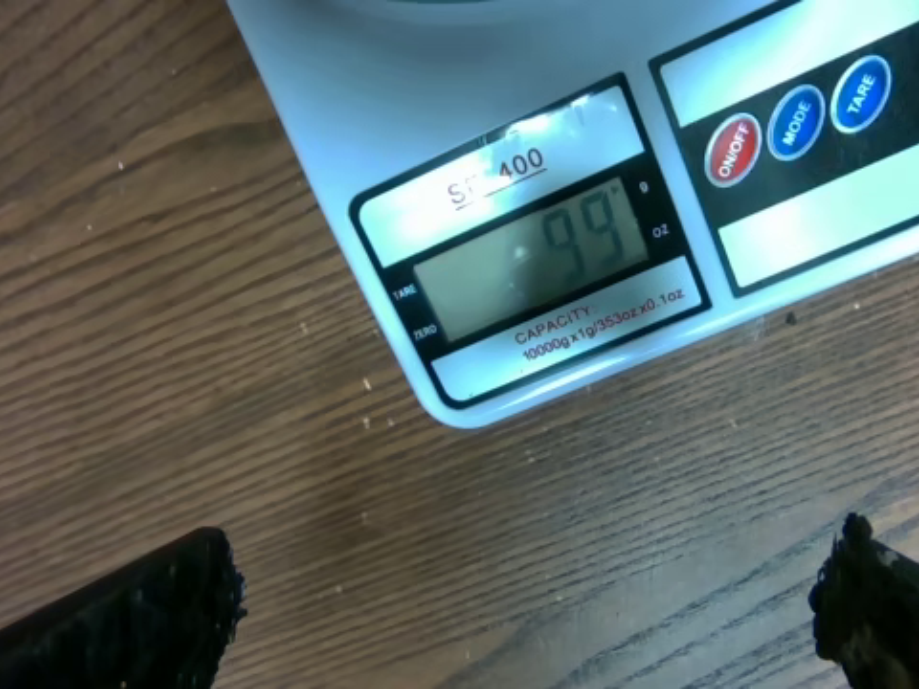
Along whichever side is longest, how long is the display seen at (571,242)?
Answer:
5.1 cm or so.
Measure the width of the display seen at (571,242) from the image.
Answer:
I'd estimate 2.0 cm.
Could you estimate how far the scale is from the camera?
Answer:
Maybe 13.8 cm.
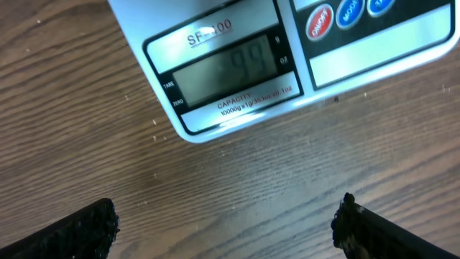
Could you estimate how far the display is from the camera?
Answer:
Maybe 11.8 cm.
